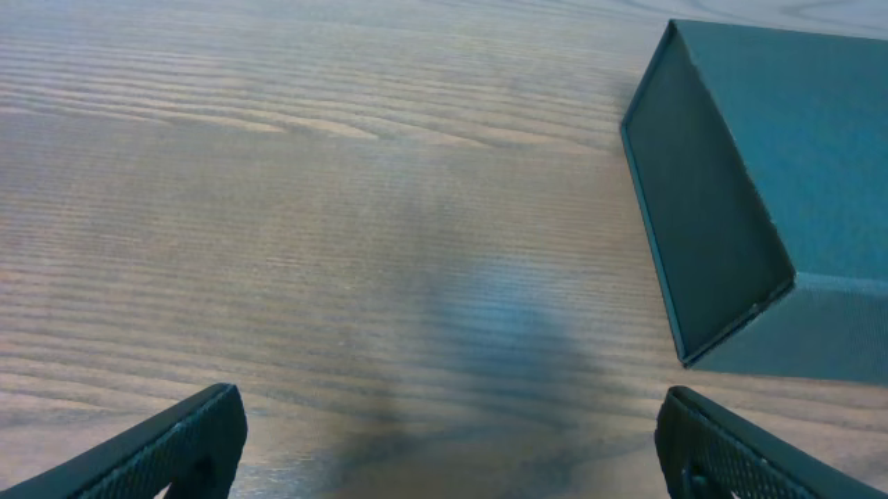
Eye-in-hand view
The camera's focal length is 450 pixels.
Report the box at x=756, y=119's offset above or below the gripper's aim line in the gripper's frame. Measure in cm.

up: 3.5

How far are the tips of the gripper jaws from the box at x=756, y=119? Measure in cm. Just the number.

20.5

